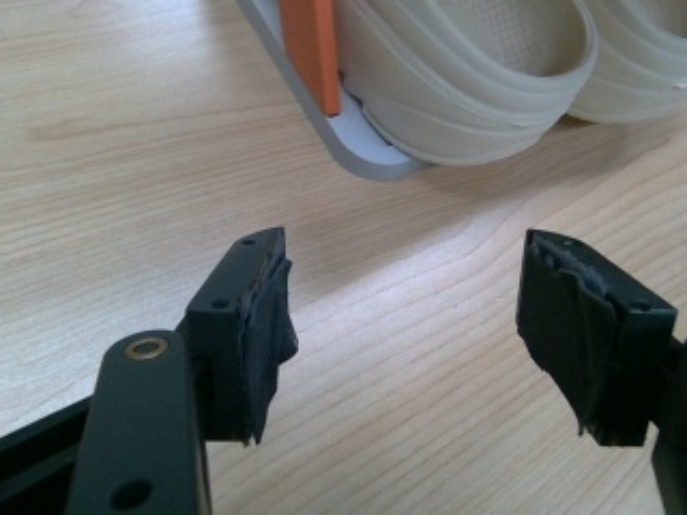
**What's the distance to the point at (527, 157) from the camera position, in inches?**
9.1

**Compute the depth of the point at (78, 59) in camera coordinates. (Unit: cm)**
19.0

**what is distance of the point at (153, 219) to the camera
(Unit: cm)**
17.1

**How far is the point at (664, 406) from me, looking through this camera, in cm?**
7.1

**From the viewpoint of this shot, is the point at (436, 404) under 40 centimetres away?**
Yes.

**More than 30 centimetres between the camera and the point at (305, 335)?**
No.

